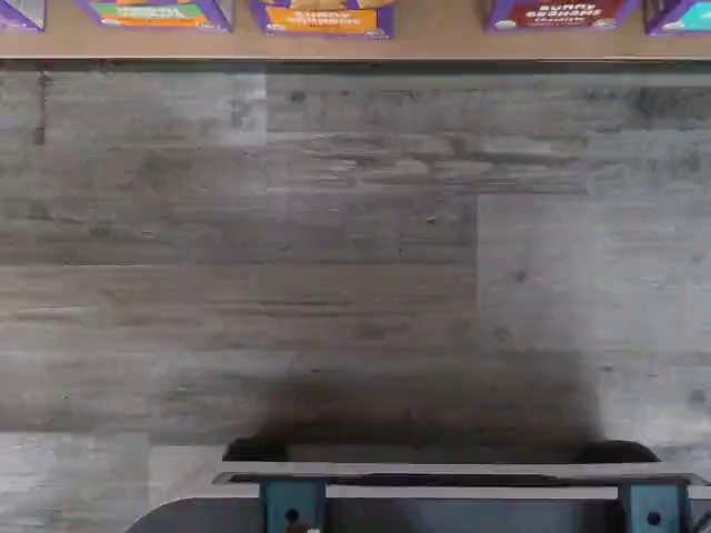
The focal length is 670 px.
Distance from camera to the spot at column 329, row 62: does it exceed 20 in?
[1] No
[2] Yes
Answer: [2] Yes
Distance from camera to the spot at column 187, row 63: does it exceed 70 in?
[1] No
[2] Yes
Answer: [1] No
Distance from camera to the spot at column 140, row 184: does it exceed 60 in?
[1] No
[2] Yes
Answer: [1] No
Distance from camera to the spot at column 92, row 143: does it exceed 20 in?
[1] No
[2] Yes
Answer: [2] Yes
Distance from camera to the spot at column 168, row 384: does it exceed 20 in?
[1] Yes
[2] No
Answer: [1] Yes
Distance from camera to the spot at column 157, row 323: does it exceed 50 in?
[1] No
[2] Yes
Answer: [1] No
